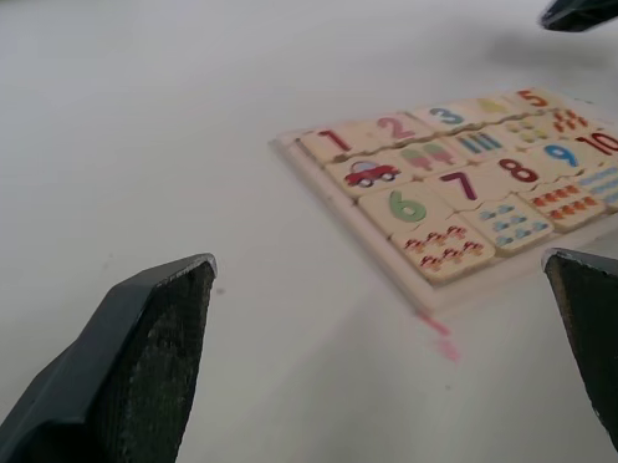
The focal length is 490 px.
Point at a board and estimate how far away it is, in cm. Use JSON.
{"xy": [455, 193], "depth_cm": 22.8}
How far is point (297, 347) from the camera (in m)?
0.158
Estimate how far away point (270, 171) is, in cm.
23.2
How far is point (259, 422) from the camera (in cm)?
13.7
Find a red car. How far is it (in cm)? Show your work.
Location: (367, 173)
Edges: (351, 173), (395, 176)
Span in pixels = sqrt((395 - 351)^2 + (176 - 173)^2) = 44 px
True span ≈ 2.1 cm
Distance from the camera = focal length * true span / span in pixels = 490 * 2.1 / 44 = 23.4 cm
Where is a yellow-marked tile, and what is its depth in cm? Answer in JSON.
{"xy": [401, 208], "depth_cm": 21.5}
